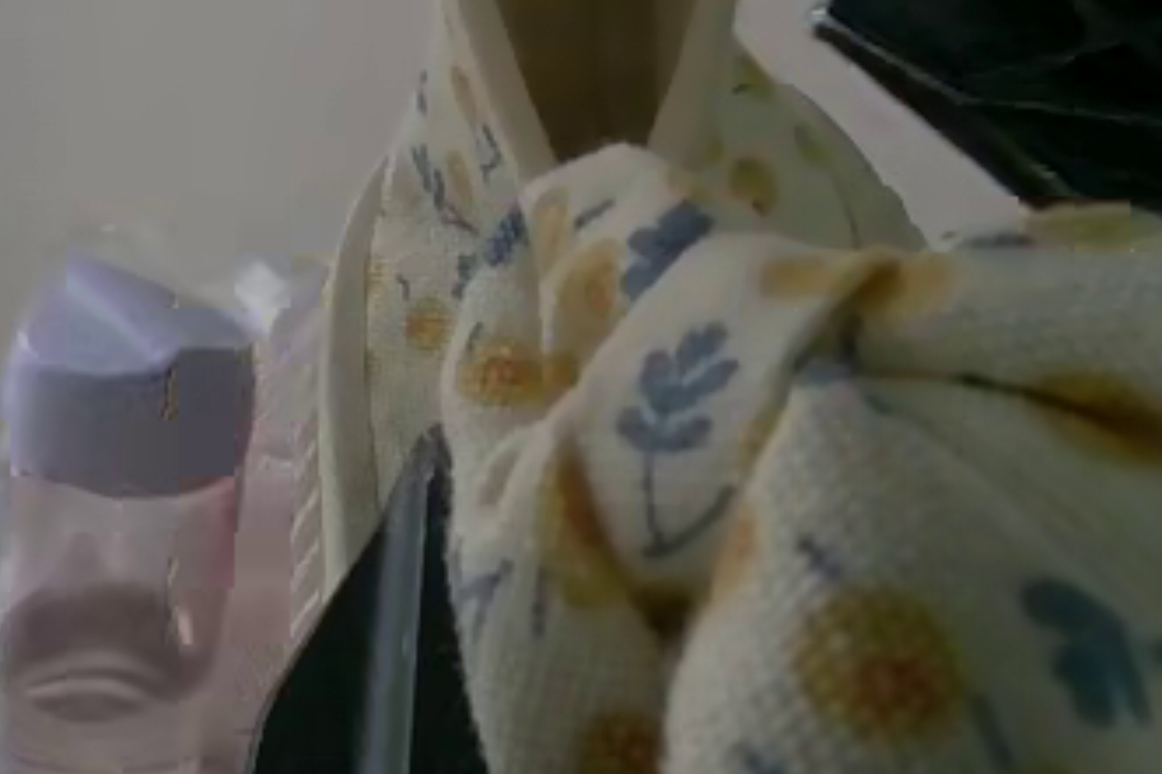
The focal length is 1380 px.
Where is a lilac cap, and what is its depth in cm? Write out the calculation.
Position in the image: (131, 390)
Edges: (12, 352), (251, 422)
Apparent size = sqrt((251 - 12)^2 + (422 - 352)^2) = 249 px
Actual size ≈ 5.3 cm
Distance from the camera = focal length * actual size / apparent size = 1380 * 5.3 / 249 = 29.4 cm
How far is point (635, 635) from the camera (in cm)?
6.5
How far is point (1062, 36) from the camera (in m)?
0.13
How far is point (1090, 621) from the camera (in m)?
0.07
